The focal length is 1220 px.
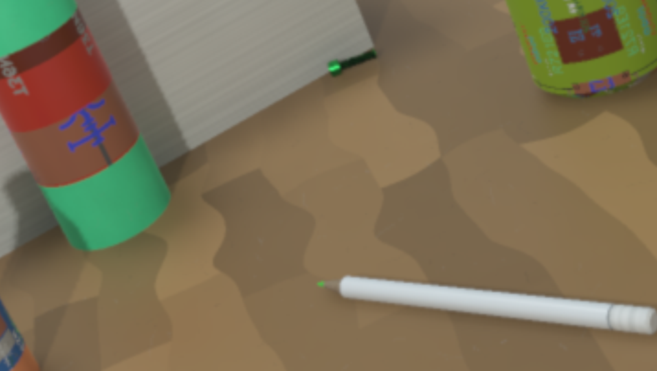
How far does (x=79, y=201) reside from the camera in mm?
608

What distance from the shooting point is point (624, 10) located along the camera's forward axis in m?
0.55

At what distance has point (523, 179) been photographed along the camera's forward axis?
534 millimetres

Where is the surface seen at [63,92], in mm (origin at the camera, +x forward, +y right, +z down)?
(583, -128, -45)

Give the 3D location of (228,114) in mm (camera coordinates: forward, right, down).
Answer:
(690, -56, -40)

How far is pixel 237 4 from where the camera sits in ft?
2.21

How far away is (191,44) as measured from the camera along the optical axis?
668 millimetres

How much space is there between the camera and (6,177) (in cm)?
64.6

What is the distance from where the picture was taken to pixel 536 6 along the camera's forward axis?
550 mm

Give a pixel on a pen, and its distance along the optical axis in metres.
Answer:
(500, 303), 0.454 metres

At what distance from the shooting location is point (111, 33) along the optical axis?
64.7 centimetres
